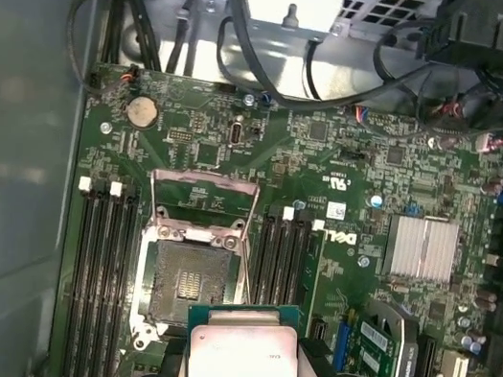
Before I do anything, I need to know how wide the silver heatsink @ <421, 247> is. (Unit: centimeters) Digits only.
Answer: 4.7
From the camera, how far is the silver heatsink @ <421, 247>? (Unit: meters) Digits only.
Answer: 0.263
